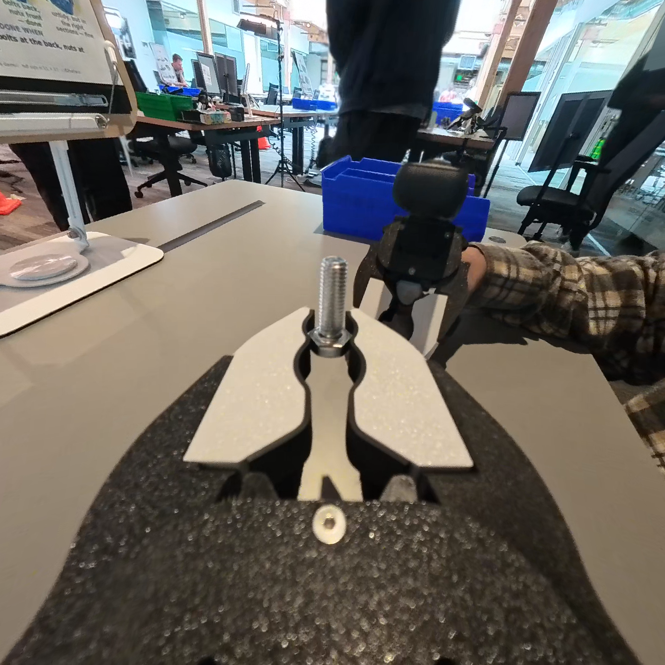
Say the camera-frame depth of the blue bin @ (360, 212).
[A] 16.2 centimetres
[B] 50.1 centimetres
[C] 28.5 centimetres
[B]
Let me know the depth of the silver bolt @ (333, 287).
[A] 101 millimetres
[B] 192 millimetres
[A]
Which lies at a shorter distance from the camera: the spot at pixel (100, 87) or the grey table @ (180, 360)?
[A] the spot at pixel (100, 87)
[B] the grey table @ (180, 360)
[B]
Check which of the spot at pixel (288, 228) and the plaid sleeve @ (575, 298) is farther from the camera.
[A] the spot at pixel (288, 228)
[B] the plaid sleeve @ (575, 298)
[A]
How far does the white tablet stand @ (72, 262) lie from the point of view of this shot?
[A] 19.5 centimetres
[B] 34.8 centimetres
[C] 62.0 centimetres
[B]
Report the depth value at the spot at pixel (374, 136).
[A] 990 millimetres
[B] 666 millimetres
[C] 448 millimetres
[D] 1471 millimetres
[A]
